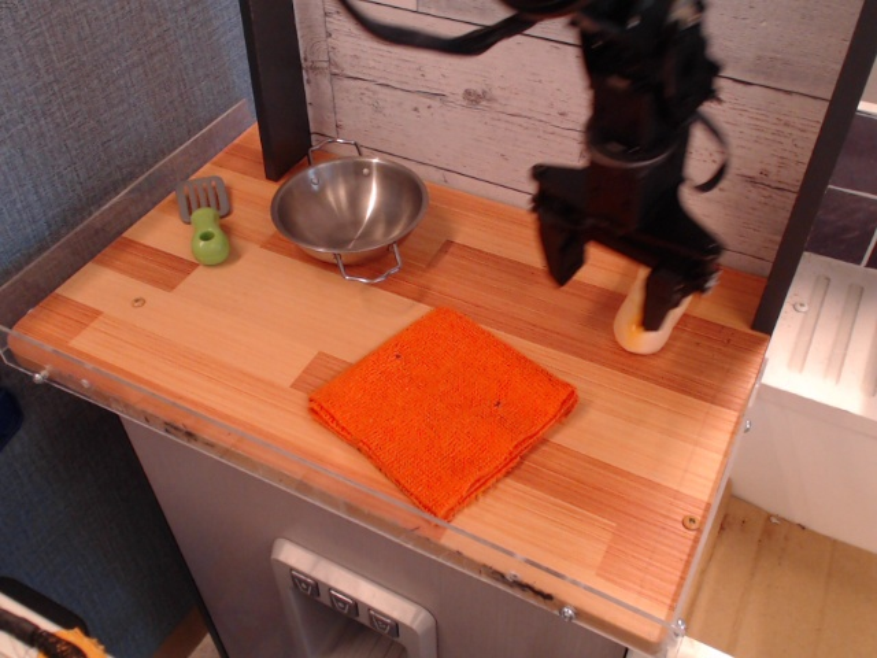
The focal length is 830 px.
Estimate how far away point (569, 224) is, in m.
0.432
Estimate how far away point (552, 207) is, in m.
0.429
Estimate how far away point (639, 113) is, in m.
0.342
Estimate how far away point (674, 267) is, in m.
0.396
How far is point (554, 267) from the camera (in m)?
0.453
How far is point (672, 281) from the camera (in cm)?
39.5
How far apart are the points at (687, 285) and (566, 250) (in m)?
0.071
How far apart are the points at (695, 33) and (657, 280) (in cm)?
12.2
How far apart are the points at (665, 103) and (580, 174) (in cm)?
8.0
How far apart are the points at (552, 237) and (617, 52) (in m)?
0.109
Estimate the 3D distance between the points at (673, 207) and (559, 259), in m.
0.069
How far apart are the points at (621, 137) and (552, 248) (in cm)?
9.2
